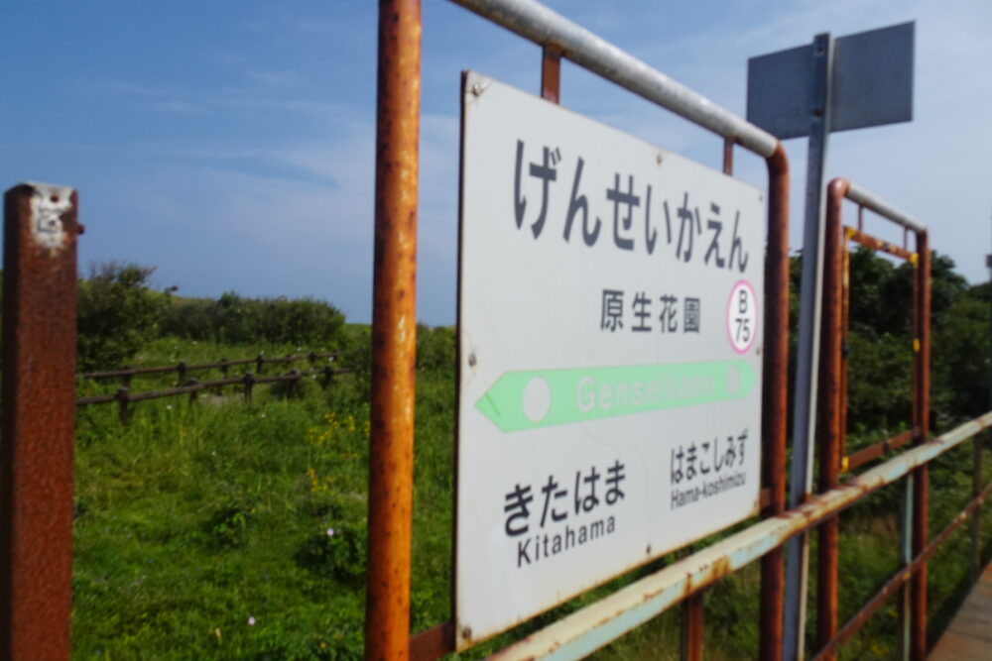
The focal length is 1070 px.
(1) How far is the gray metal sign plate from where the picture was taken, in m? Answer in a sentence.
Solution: Relative to the camera, the gray metal sign plate sits at a depth of 3.49 m.
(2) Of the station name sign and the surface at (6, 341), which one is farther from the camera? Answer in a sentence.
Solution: Checking the surface at (6, 341) against the station name sign, the farther from the camera turns out to be the station name sign.
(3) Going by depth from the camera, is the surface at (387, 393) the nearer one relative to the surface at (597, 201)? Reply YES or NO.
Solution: YES
